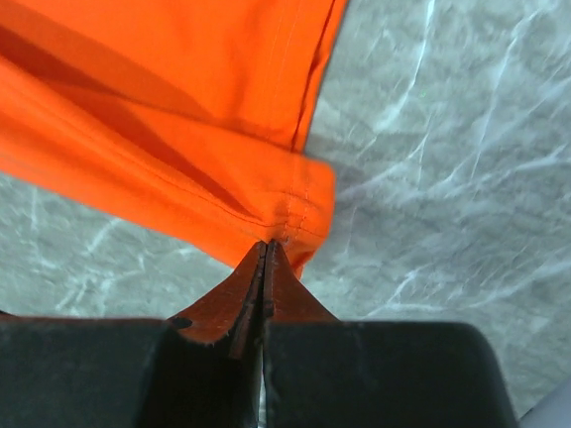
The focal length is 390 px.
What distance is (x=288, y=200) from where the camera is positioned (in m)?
0.18

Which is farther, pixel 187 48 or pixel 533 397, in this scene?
pixel 533 397

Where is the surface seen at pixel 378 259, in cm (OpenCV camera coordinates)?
(4.7, 2.3, 20.0)

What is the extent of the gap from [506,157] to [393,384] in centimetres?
16.7

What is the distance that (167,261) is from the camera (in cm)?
22.1

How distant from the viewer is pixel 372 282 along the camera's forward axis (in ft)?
0.68

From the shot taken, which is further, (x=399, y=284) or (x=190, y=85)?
(x=399, y=284)

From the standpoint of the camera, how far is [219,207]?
18.5cm

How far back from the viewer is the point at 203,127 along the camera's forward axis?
176 mm

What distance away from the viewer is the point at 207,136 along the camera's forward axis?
0.18 meters

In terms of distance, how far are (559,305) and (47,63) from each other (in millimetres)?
273

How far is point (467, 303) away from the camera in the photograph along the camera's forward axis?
0.20 meters

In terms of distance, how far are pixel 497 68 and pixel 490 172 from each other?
0.04 metres

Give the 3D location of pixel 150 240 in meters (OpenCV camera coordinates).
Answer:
(-0.075, 0.015, 0.216)

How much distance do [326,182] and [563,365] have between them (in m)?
0.17

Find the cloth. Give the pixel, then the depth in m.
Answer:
(156,77), 0.170 m

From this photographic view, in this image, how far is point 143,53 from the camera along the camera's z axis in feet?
0.55

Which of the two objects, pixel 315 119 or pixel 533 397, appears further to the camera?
pixel 533 397
